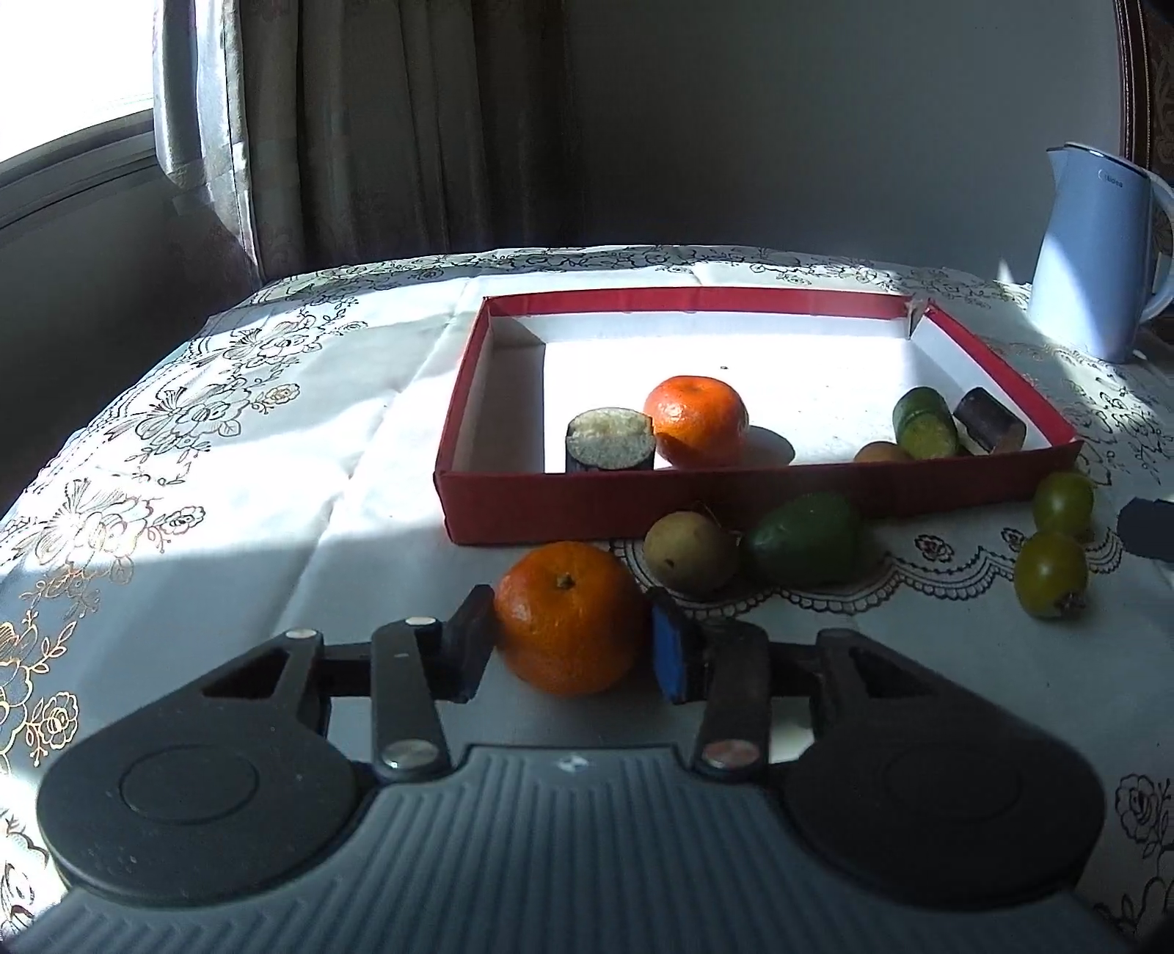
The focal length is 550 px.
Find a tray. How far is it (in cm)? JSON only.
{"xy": [821, 365], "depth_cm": 31.7}
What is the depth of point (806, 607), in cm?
17.4
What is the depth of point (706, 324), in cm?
34.5
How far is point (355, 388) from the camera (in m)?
0.317
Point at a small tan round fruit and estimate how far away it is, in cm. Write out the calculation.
Position in the image: (690, 555)
Edge pixels: (653, 525), (725, 583)
Apparent size = √((725 - 653)² + (583 - 525)²) = 92 px
Real size ≈ 3.1 cm
Depth = focal length × real size / apparent size = 550 × 3.1 / 92 = 18.5 cm
